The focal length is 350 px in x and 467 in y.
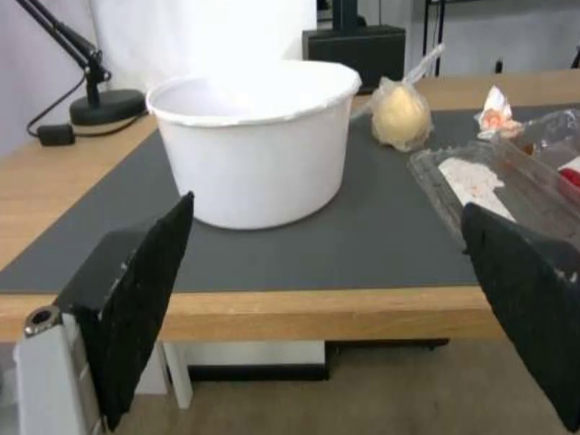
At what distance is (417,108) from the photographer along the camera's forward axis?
46.4 cm

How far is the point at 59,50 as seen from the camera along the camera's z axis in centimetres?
83.9

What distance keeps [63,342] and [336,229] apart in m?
0.280

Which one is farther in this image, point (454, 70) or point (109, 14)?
point (454, 70)

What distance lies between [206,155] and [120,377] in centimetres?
24.3

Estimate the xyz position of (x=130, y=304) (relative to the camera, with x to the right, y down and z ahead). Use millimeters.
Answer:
(-39, 16, 87)

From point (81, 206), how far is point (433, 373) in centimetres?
116.5

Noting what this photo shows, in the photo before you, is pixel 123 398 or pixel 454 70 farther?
pixel 454 70

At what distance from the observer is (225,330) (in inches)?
10.32

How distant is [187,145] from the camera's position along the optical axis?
319 mm

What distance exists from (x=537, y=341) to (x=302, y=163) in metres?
0.246

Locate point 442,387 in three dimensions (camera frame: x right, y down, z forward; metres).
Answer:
(0.513, 0.428, 1.162)

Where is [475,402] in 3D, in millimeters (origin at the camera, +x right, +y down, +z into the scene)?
(599, 449, 1108)

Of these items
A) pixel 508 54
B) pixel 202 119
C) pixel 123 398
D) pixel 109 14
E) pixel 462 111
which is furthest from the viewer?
pixel 508 54

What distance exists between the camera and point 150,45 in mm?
862

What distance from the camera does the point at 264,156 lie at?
306 mm

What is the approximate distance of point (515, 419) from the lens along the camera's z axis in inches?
41.64

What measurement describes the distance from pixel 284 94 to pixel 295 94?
0.015 meters

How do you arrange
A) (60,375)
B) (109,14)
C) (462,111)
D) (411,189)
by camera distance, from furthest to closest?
(109,14) > (462,111) > (411,189) > (60,375)

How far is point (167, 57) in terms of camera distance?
86.7 cm

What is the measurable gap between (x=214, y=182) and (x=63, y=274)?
0.141m

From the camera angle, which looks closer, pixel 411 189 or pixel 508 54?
pixel 411 189

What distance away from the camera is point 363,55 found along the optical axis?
67.9 cm
